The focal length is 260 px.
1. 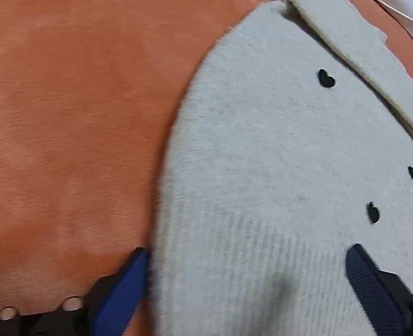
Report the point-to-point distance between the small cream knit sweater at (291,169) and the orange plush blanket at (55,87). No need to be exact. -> A string stretched from the small cream knit sweater at (291,169) to the orange plush blanket at (55,87) would measure 15 cm.
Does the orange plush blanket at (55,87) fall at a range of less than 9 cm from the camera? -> No.
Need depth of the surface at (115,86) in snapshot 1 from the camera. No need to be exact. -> Seen from the camera, the surface at (115,86) in snapshot 1 lies at a depth of 14 cm.
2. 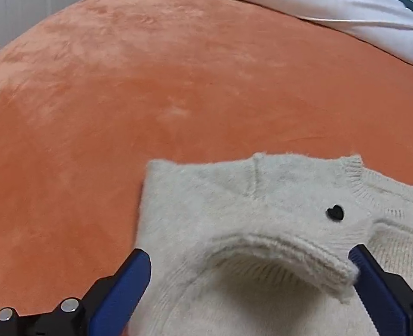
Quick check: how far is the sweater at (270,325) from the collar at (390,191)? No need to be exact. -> From the sweater at (270,325) to the collar at (390,191) it is 22 cm.
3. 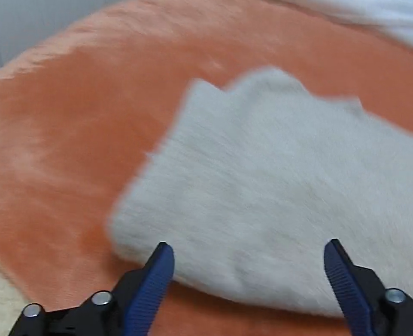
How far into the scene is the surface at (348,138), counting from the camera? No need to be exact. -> The camera is separated from the surface at (348,138) by 24 cm.
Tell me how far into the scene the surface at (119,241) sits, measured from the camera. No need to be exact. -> The surface at (119,241) sits 14 cm from the camera.
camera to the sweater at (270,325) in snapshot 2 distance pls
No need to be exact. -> The camera is separated from the sweater at (270,325) in snapshot 2 by 14 cm.
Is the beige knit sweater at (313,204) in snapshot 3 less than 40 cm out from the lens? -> Yes.
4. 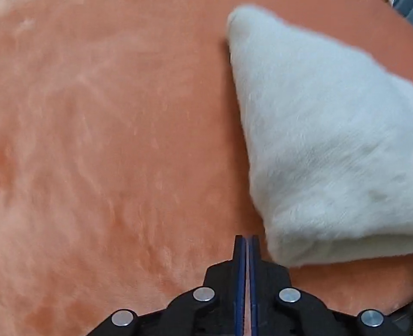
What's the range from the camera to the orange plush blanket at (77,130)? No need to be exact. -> From the lens, the orange plush blanket at (77,130) is about 18 cm away.
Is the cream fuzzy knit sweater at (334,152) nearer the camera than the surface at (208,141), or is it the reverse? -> When the cream fuzzy knit sweater at (334,152) and the surface at (208,141) are compared by distance to the camera, the closer is the cream fuzzy knit sweater at (334,152).
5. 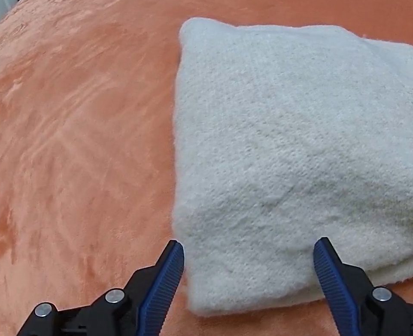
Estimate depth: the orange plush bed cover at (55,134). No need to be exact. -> In camera coordinates, the orange plush bed cover at (55,134) has a depth of 24 cm.
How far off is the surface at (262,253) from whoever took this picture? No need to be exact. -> The surface at (262,253) is at a depth of 13 cm.
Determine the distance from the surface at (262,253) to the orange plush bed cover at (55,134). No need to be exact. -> The segment joining the surface at (262,253) and the orange plush bed cover at (55,134) has a length of 24 cm.
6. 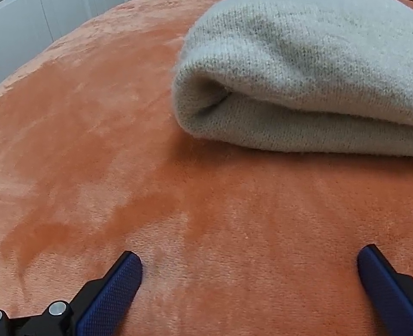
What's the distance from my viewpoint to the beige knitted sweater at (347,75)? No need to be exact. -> The depth at the beige knitted sweater at (347,75) is 10 cm.
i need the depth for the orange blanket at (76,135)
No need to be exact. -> Relative to the camera, the orange blanket at (76,135) sits at a depth of 18 cm.
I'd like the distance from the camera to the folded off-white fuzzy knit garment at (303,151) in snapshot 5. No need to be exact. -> The depth at the folded off-white fuzzy knit garment at (303,151) in snapshot 5 is 13 cm.
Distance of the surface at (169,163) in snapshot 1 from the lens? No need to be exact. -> From the lens, the surface at (169,163) in snapshot 1 is about 12 cm away.
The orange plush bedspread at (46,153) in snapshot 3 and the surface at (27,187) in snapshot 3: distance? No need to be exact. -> distance from the orange plush bedspread at (46,153) in snapshot 3 to the surface at (27,187) in snapshot 3 is roughly 4 cm
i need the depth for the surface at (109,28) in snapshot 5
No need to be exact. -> From the lens, the surface at (109,28) in snapshot 5 is about 35 cm away.
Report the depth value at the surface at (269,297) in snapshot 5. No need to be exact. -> Measured from the camera, the surface at (269,297) in snapshot 5 is 12 cm away.
